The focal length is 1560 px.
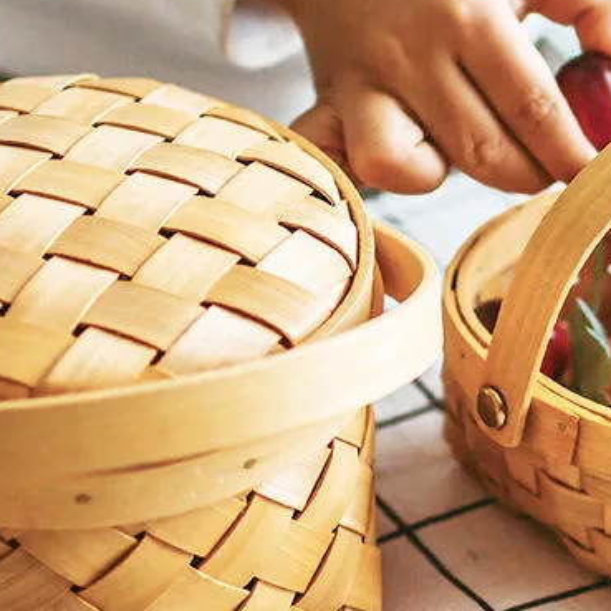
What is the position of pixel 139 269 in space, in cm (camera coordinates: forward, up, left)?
(45, 1, 5)

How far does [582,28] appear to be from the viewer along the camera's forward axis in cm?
58

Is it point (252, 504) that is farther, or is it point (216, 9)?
point (216, 9)

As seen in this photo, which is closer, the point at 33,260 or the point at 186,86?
the point at 33,260

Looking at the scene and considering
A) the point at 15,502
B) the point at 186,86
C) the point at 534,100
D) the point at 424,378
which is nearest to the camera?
the point at 15,502

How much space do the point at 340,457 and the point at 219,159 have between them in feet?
0.33

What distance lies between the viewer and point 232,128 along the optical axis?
509 mm

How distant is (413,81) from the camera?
0.58 m

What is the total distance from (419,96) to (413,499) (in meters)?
0.15

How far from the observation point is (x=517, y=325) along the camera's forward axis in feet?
1.64

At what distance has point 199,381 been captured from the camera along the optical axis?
0.42 meters

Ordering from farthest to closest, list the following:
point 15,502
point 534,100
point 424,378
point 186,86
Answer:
point 186,86, point 424,378, point 534,100, point 15,502

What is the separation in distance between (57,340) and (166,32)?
0.37 meters

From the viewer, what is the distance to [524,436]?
53 centimetres

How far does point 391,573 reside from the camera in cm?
57

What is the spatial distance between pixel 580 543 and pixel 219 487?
0.16 meters

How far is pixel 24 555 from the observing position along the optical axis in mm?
461

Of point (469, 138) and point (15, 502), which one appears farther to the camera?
point (469, 138)

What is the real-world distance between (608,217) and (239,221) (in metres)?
0.11

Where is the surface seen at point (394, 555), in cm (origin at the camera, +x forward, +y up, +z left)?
(58, -9, -3)

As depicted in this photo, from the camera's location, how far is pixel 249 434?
1.43 feet

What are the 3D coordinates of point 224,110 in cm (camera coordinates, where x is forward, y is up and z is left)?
(53, 7, 3)

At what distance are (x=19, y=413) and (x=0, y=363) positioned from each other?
2 cm
